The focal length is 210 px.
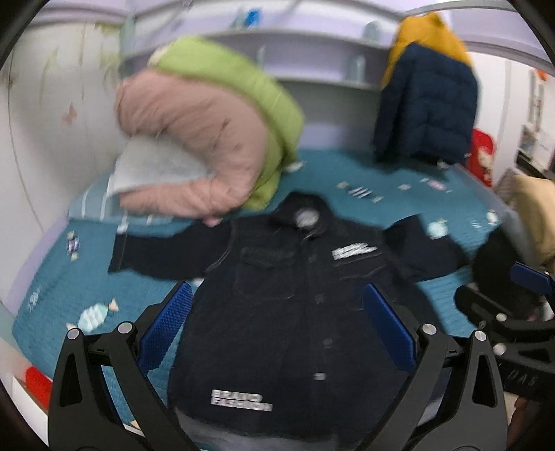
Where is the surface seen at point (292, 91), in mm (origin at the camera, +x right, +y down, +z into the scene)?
(69, -642, 888)

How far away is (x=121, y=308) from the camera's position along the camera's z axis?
0.324 meters

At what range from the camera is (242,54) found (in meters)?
0.727

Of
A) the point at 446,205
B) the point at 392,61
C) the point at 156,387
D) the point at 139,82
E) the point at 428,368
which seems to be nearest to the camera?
the point at 428,368

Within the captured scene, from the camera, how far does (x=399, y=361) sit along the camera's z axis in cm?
6.6

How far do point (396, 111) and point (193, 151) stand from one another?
0.745 meters

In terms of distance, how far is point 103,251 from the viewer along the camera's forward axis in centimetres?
44.1

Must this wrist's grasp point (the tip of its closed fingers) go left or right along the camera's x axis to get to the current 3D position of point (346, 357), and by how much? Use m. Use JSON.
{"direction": "right", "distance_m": 0.110}

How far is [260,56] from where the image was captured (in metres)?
0.678

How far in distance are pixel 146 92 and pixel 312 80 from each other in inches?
26.24

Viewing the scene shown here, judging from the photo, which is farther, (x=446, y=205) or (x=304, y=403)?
(x=446, y=205)

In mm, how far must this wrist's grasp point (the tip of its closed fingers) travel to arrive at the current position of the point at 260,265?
313

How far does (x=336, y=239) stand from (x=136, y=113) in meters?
0.649

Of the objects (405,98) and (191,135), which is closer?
(191,135)

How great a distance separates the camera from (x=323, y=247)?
0.481 meters

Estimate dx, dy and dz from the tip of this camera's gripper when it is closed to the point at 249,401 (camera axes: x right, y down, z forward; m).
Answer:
(-0.041, 0.220, 0.095)

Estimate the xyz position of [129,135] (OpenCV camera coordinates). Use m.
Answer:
(-0.498, -0.296, 0.542)

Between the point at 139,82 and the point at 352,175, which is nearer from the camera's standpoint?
the point at 139,82

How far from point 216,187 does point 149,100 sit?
0.322 meters

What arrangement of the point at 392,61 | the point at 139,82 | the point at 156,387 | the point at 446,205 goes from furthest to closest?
the point at 446,205 → the point at 392,61 → the point at 139,82 → the point at 156,387

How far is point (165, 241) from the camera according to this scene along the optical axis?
477 mm

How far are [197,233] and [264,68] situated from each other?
793mm

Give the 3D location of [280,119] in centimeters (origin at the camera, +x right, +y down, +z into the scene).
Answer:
(0.7, -31.5, 59.1)

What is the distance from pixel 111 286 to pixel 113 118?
2.765ft

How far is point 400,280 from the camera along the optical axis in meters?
0.393

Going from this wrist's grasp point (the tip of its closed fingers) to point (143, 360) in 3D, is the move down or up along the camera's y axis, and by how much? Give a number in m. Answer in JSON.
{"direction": "down", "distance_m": 0.020}

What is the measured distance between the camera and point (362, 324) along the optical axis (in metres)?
0.330
